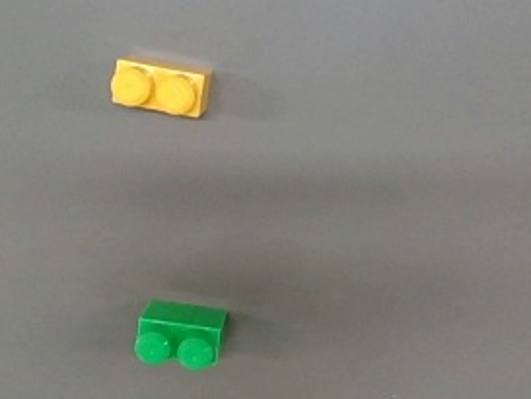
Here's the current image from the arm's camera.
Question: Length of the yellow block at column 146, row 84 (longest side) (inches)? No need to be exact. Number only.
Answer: 3

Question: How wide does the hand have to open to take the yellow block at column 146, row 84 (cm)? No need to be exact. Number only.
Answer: 3

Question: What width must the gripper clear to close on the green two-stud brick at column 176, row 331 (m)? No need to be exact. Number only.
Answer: 0.06

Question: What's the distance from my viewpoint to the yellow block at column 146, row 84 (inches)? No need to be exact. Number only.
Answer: 21

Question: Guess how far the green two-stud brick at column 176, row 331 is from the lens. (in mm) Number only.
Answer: 574

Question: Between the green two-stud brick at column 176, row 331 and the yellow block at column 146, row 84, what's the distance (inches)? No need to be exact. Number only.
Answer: 7

